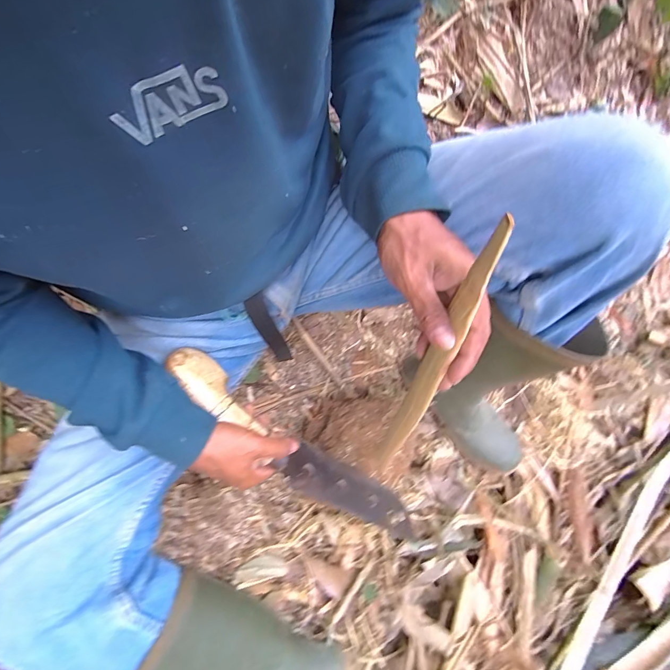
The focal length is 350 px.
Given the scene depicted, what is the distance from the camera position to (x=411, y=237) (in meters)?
0.259

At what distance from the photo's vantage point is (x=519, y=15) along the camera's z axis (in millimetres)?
801

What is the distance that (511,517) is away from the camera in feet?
1.900

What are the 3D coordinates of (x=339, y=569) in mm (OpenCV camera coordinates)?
(7, 372, 563)

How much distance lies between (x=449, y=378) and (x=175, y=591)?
0.441 m

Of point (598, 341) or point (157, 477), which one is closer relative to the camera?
point (598, 341)

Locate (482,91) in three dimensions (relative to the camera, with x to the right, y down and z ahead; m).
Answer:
(0.324, -0.538, 0.771)

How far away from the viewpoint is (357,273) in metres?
0.388

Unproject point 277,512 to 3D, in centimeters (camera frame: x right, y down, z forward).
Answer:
(-8.9, 27.5, 54.8)

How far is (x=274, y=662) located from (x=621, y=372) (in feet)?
2.667

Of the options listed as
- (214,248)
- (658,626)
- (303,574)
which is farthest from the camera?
(658,626)

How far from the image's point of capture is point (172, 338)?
1.345 ft

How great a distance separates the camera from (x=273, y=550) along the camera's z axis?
550 mm

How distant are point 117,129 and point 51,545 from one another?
1.282 feet

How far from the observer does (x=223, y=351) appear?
443mm

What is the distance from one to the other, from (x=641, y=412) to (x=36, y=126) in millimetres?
961

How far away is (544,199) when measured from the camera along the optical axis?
0.246m

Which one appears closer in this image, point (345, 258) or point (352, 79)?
point (352, 79)

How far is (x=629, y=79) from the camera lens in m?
0.902

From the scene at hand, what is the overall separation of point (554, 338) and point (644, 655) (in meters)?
0.694

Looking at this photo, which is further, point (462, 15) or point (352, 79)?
point (462, 15)

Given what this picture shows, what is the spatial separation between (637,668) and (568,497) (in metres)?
0.303

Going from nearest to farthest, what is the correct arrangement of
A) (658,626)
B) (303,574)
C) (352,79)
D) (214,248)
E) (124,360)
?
(214,248) < (352,79) < (124,360) < (303,574) < (658,626)
